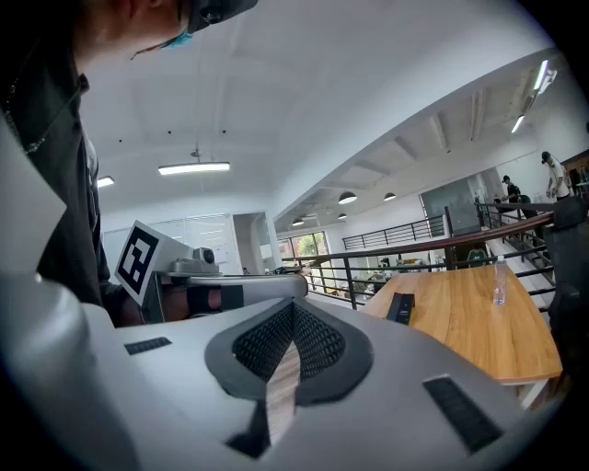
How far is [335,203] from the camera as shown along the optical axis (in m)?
7.61

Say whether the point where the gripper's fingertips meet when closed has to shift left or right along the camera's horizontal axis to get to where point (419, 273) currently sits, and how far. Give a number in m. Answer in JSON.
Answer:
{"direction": "right", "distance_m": 1.105}

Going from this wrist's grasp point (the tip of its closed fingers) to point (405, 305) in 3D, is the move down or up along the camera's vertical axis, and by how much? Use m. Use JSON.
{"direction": "down", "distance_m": 0.359}

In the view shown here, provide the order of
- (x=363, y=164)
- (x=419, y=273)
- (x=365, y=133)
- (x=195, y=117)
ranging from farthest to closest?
(x=363, y=164)
(x=195, y=117)
(x=365, y=133)
(x=419, y=273)

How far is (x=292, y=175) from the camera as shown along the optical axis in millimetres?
2821

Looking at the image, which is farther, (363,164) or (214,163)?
(363,164)

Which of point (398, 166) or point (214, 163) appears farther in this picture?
point (398, 166)

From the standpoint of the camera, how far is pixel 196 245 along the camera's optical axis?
2773 millimetres

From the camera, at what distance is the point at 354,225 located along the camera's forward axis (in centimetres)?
833.7

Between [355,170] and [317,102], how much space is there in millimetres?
3835

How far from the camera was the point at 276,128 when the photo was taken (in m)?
2.61

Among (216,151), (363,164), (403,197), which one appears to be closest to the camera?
(216,151)

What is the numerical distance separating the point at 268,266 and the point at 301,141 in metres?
3.37

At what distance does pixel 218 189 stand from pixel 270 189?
1409 mm

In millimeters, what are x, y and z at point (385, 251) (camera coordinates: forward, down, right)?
(1416, 226, 1008)

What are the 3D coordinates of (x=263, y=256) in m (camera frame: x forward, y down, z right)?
(4.285, 0.772, -1.016)

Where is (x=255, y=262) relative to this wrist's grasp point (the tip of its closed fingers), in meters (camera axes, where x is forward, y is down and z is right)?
(5.540, 1.246, -1.694)

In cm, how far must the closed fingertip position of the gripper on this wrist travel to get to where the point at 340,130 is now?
216.4

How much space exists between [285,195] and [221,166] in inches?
59.14

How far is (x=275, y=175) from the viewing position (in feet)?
11.43

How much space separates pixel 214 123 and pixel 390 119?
2877 millimetres

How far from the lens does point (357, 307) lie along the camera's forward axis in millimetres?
1872

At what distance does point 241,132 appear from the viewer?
8.016ft

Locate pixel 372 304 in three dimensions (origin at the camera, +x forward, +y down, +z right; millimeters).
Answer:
(840, 513, 533)

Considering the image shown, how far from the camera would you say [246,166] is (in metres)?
3.47

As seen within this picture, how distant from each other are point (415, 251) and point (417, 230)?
617.4 centimetres

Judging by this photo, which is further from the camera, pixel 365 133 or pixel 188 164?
pixel 188 164
